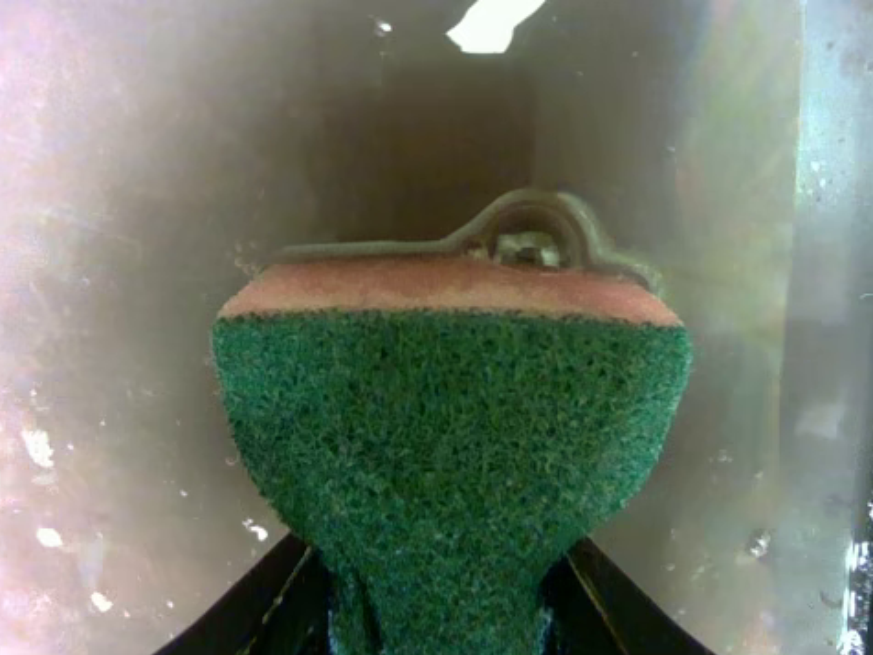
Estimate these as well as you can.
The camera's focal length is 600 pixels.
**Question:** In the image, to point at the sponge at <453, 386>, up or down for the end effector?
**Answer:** up

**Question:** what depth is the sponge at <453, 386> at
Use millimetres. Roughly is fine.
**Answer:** approximately 67 millimeters

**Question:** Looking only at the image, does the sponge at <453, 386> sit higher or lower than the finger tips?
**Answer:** higher

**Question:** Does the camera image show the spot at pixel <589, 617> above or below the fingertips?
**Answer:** below

